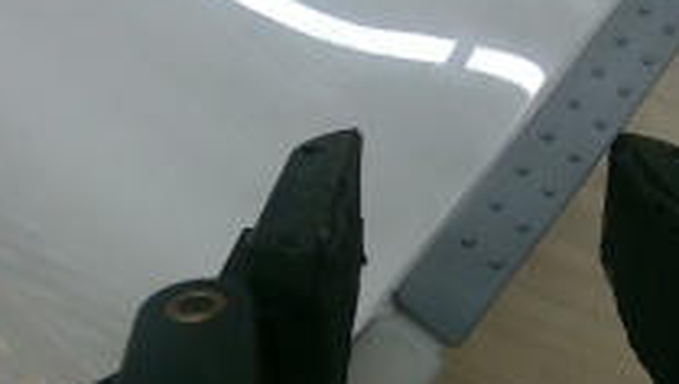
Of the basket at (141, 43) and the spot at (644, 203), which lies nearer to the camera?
spot at (644, 203)
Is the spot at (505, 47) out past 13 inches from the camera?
No.
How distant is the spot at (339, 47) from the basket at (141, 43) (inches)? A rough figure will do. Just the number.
2
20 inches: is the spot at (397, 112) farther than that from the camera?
No.
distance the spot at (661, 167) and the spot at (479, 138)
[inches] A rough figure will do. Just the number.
4
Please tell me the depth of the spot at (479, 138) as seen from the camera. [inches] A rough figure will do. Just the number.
7
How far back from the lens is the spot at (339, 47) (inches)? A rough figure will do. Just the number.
7
